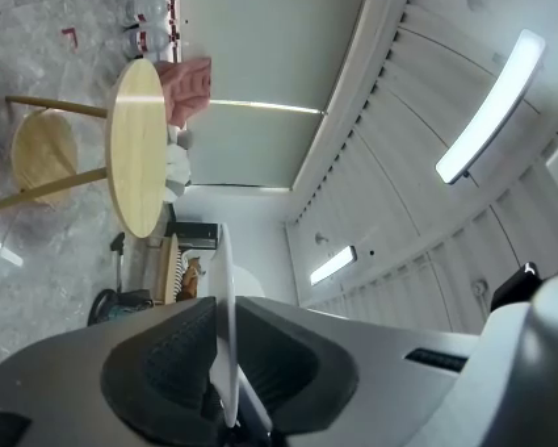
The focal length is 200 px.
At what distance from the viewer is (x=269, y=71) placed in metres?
2.047

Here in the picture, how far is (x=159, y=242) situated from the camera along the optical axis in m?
2.342

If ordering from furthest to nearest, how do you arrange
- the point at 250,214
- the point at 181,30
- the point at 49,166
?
1. the point at 250,214
2. the point at 181,30
3. the point at 49,166

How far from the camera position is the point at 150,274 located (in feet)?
7.753

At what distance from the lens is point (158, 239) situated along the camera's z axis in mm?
2329

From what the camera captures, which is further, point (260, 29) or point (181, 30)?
point (260, 29)

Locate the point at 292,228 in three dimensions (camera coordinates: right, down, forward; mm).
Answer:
(299, 107, 4583)

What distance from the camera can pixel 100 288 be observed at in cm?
117.8

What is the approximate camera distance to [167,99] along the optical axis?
148.6cm

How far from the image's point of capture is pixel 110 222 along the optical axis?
1331mm

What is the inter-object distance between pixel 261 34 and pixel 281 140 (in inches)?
60.79

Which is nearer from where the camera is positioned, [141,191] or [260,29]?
[141,191]

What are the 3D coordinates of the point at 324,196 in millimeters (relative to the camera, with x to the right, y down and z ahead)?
(814, -462, 3540)

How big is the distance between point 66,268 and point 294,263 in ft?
12.547

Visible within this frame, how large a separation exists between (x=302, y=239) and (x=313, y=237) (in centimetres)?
41.8

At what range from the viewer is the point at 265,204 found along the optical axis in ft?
12.991

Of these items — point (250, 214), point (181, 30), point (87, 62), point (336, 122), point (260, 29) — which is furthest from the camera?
point (250, 214)

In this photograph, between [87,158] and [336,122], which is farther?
[336,122]

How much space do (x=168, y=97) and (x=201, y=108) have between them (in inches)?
21.06

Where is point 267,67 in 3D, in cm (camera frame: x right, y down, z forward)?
(-4.5, -186.2, 199.7)

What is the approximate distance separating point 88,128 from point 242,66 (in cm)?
184.5

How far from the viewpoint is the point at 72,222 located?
2.678 feet

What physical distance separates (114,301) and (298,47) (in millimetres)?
3326
